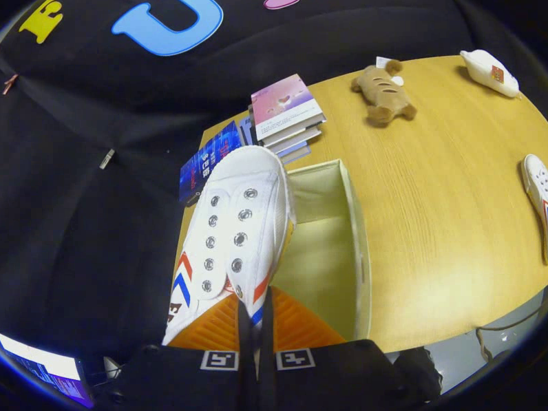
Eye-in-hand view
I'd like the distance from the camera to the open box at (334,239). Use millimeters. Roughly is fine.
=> About 391 mm
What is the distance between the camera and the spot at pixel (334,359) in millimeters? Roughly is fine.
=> About 63 mm
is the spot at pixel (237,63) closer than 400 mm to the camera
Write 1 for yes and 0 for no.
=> 0
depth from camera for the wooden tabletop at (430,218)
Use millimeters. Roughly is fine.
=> About 321 mm
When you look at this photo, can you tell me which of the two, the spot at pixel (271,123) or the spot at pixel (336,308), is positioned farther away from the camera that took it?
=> The spot at pixel (271,123)
